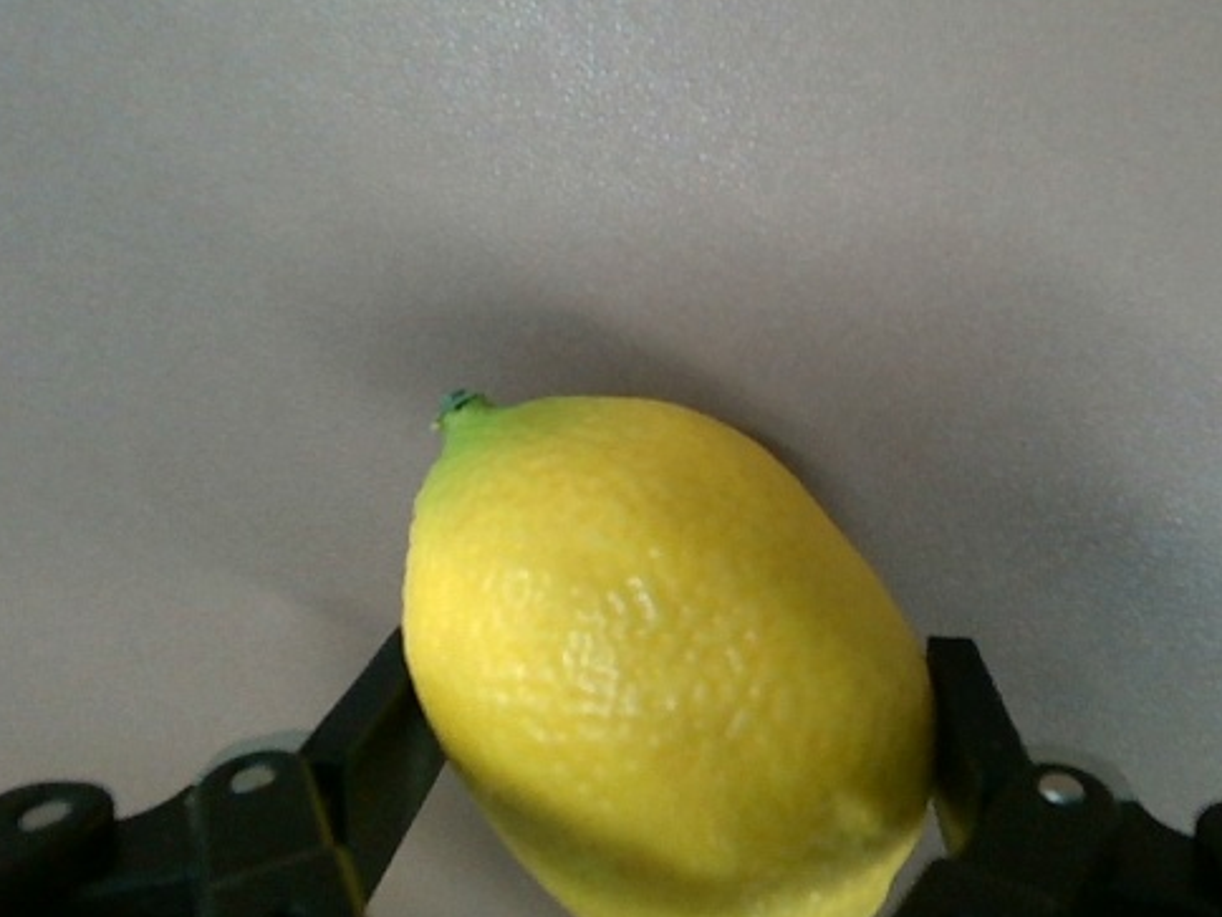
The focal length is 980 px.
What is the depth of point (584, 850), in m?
0.116
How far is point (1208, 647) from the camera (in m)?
0.177
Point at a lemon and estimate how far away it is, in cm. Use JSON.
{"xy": [675, 688], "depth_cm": 11.4}
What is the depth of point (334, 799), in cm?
11.7
